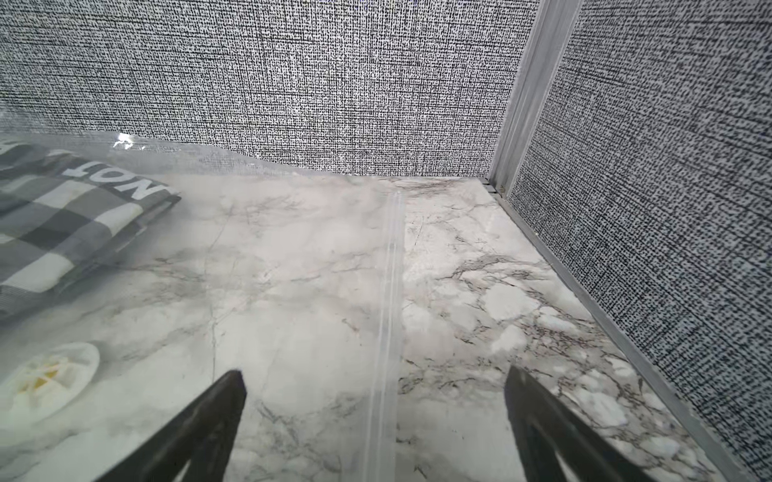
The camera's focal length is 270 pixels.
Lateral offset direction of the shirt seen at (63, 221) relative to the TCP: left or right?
In this image, the shirt seen at (63, 221) sits on the gripper's left.

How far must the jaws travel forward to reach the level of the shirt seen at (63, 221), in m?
Measured along the approach axis, the fingertips are short of the shirt seen at (63, 221) by 0.161 m.

